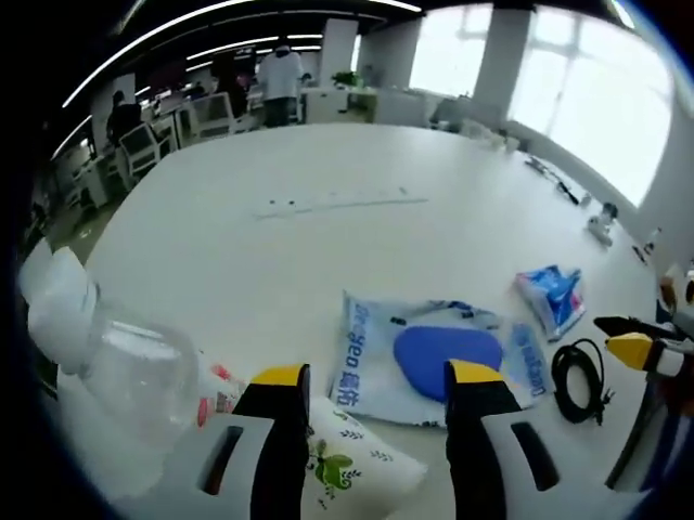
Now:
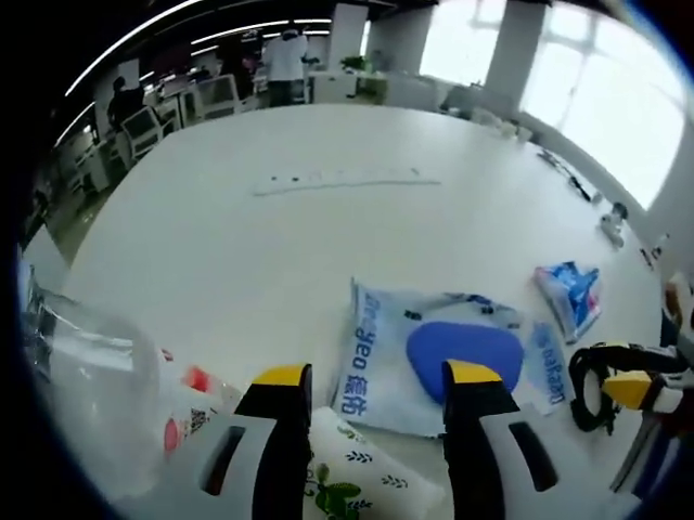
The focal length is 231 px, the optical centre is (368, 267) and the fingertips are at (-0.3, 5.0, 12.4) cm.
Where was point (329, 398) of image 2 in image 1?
[326, 391]
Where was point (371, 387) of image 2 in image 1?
[363, 382]
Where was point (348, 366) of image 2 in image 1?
[342, 365]
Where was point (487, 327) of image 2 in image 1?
[468, 330]
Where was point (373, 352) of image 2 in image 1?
[364, 353]
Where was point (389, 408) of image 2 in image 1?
[380, 400]
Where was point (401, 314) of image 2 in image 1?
[388, 320]
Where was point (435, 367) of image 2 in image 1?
[424, 366]
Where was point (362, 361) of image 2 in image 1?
[354, 360]
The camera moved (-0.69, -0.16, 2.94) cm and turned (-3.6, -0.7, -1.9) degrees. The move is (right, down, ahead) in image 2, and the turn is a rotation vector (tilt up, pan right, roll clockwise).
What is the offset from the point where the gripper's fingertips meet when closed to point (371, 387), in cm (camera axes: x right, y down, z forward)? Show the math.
In image 1: (363, 382)
Lens distortion: small
Without the rotation = (363, 382) rotated by (3.6, 0.7, 1.9) degrees = (362, 364)
Disparity in y = 364 - 387 = -23 px
Pixels from centre = 364 - 267 = 97 px
Depth = (focal length × move down - pixels from centre × move ahead) / disparity = (231 × (-0.16) - 97 × 2.94) / (-23) = (-36.96 - 285.18) / (-23) = -322.14 / (-23) = 14.0 cm
Right of the camera ≈ 0.2 cm
Down from the camera ≈ 8.0 cm
From the fingertips = (right, down, depth) - fingertips = (0.2, 8.0, 14.0) - (-0.3, 5.0, 12.4) = (0.5, 3.0, 1.6) cm
Between the fingers? no
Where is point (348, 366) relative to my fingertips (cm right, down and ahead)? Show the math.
In image 1: (342, 365)
Lens distortion: small
Without the rotation = (342, 365) rotated by (3.6, 0.7, 1.9) degrees = (343, 347)
Disparity in y = 347 - 366 = -19 px
Pixels from centre = 347 - 267 = 80 px
Depth = (focal length × move down - pixels from centre × move ahead) / disparity = (231 × (-0.16) - 80 × 2.94) / (-19) = (-36.96 - 235.2) / (-19) = -272.16 / (-19) = 14.3 cm
Right of the camera ≈ -1.4 cm
Down from the camera ≈ 6.6 cm
From the fingertips = (right, down, depth) - fingertips = (-1.4, 6.6, 14.3) - (-0.3, 5.0, 12.4) = (-1.1, 1.6, 1.9) cm
Between the fingers? no
